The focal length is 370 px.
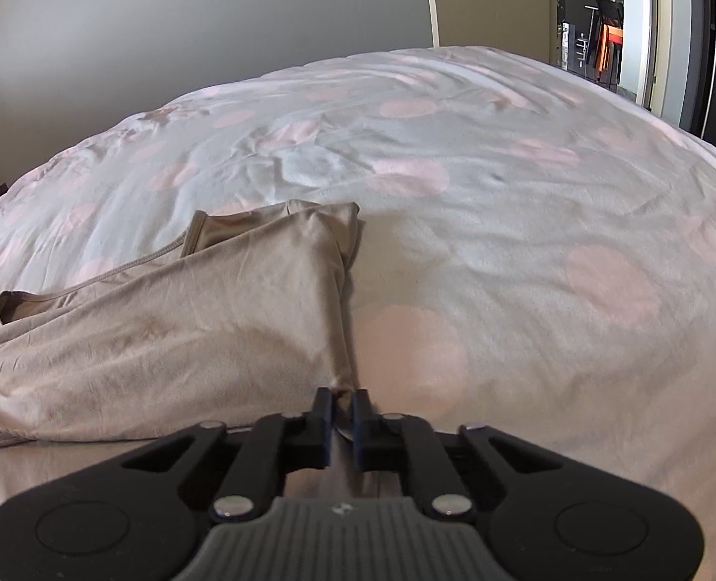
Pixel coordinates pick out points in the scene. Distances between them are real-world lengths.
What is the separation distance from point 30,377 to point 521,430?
1.080 ft

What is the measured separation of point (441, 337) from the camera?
0.624 ft

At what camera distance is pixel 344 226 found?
243mm

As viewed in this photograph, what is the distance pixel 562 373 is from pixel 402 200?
175 millimetres

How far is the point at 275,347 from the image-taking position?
7.13 inches

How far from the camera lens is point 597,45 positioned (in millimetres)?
2293

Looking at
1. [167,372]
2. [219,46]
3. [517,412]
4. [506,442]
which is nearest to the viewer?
[506,442]

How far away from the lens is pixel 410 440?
0.278ft

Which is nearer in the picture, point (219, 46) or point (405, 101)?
point (405, 101)

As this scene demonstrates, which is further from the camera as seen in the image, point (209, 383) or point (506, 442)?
point (209, 383)

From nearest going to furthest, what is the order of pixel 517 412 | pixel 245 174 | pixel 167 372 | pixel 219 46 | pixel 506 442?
pixel 506 442, pixel 517 412, pixel 167 372, pixel 245 174, pixel 219 46

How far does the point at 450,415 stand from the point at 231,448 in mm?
108

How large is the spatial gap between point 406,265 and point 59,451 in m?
0.25

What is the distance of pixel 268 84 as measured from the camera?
676 mm

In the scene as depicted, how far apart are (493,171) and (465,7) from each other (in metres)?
1.53

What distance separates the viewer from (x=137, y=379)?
0.18 meters

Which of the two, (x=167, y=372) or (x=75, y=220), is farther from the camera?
(x=75, y=220)

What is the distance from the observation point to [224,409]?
0.546ft

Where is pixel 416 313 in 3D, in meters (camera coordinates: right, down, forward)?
(0.032, 0.012, 0.204)

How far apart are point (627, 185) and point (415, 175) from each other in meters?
0.21

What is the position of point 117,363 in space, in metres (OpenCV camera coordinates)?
(-0.144, 0.042, 0.187)

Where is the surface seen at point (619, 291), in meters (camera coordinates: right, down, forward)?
(0.167, -0.002, 0.195)

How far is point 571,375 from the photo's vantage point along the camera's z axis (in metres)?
0.16
